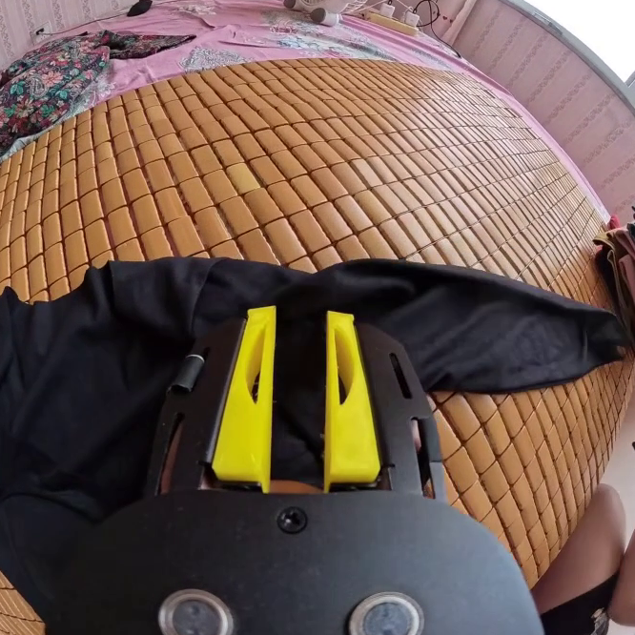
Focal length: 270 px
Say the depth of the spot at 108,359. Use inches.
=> It's roughly 6.4 inches from the lens.
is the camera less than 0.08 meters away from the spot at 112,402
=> No
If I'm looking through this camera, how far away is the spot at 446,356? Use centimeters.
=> 21.7 centimeters.
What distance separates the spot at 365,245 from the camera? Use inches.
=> It's roughly 9.5 inches from the lens.
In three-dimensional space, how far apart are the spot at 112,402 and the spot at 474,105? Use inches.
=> Around 32.7 inches.
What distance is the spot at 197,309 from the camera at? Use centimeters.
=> Looks like 17.5 centimeters.
